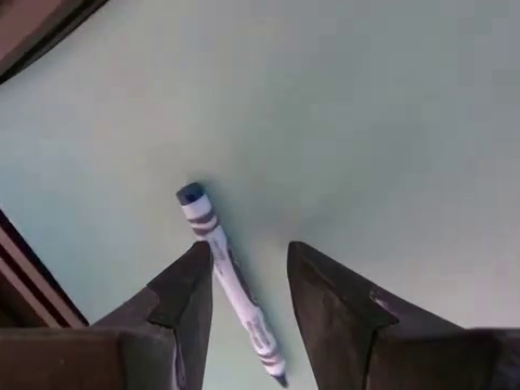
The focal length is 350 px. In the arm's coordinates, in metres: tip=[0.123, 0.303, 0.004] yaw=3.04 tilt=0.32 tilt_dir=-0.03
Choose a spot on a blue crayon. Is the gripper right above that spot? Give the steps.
Blue crayon: pixel (229, 284)
Going straight down, the gripper lands at: (251, 256)
Gap right in the image ≈ -0.006 m
Gap up in the image ≈ -0.010 m
Image right, in the arm's axes = (cos(yaw), sin(yaw)) = (cos(3.04), sin(3.04)) = (-0.995, 0.101)
Image up, in the arm's axes = (-sin(yaw), cos(yaw)) = (-0.101, -0.995)
Move = gap right · image right + gap up · image up = -0.006 · (-0.995, 0.101) + (-0.010) · (-0.101, -0.995) = (0.007, 0.009) m
Goal = tip + move = (0.123, 0.303) + (0.007, 0.009) = (0.130, 0.312) m
Length of the move = √(0.007² + 0.009²) = 0.011 m
Lined up (within 0.02 m)? 0.011 < 0.02, so yes
